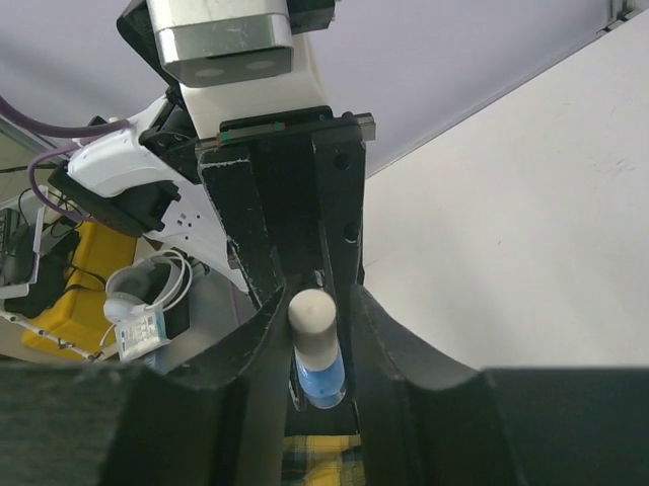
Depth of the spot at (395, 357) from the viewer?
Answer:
Its depth is about 8.2cm.
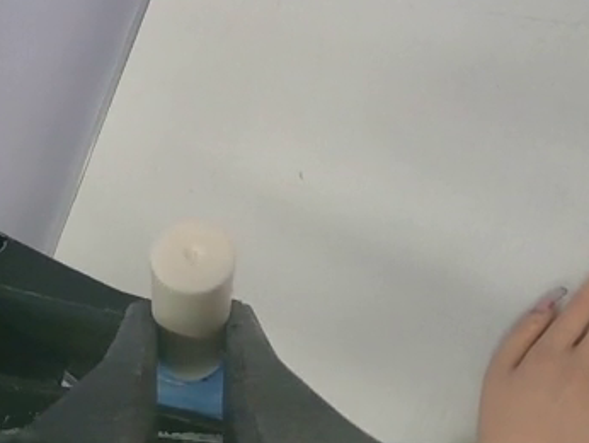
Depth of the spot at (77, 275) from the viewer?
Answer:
Its depth is about 17.5cm.
